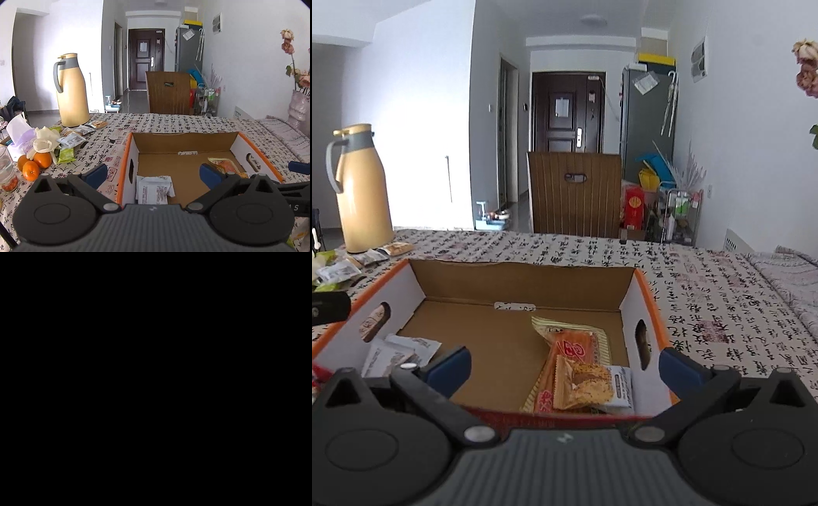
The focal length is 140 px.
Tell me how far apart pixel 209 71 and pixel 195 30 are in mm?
1028

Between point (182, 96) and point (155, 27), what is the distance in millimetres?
3986

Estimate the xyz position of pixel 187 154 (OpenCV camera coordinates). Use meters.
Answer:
(0.098, 0.075, 0.414)

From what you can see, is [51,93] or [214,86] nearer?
[214,86]

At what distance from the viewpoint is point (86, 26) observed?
203.6 cm

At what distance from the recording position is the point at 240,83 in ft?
4.533

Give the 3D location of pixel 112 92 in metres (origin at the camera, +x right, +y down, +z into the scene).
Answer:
(-0.986, -0.874, 3.325)

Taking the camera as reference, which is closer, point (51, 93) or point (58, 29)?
point (58, 29)

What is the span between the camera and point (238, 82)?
4.681 ft

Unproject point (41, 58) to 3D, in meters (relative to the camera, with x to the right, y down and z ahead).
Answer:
(-2.562, -1.614, 2.243)

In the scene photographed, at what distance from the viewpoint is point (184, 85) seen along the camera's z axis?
121.6 cm

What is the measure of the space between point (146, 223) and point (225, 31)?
90.03 inches

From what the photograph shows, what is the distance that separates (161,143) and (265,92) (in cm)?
115.7

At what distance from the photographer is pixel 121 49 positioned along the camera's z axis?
355.5cm

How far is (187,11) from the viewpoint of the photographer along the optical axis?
270.9 cm

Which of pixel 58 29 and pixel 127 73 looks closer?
pixel 58 29

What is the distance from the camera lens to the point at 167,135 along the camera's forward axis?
1.280 feet

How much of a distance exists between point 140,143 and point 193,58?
2937 mm

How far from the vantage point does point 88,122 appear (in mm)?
593

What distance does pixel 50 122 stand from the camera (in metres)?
2.337

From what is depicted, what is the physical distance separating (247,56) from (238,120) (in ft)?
3.288

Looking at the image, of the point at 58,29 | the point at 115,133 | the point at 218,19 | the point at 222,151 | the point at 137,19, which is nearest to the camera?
the point at 222,151

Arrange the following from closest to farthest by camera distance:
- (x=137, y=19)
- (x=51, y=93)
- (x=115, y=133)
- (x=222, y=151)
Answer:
(x=222, y=151), (x=115, y=133), (x=51, y=93), (x=137, y=19)
